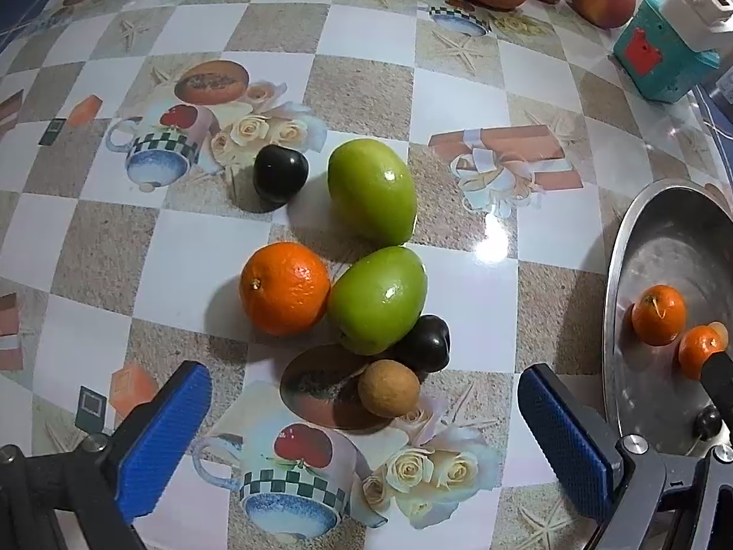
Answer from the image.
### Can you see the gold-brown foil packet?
No.

